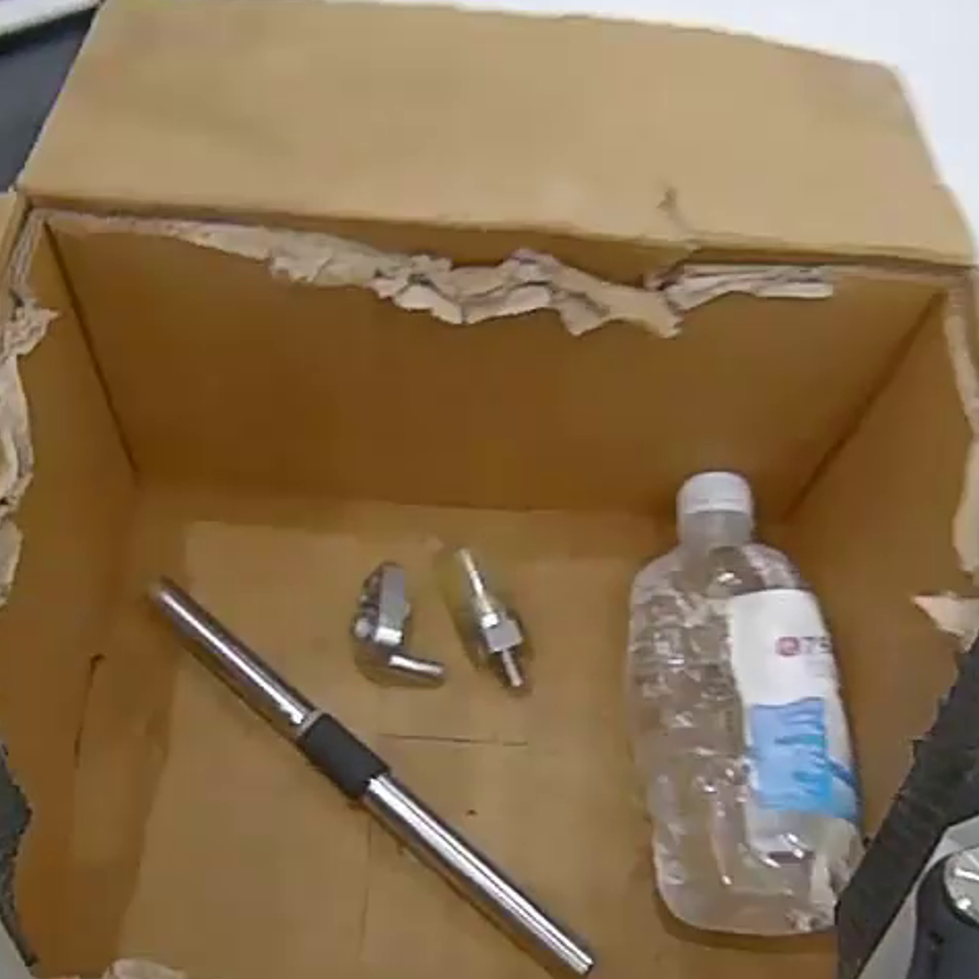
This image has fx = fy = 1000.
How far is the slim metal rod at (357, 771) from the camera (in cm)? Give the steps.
Actual size ~ 22.1 cm
Edges: (157, 589), (584, 978)
Apparent size = sqrt((584 - 157)**2 + (978 - 589)**2) = 578 px
Distance from the camera = focal length * actual size / apparent size = 1000 * 22.1 / 578 = 38.2 cm
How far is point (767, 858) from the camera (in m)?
0.330
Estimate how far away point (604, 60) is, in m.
0.343
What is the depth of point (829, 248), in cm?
30.8
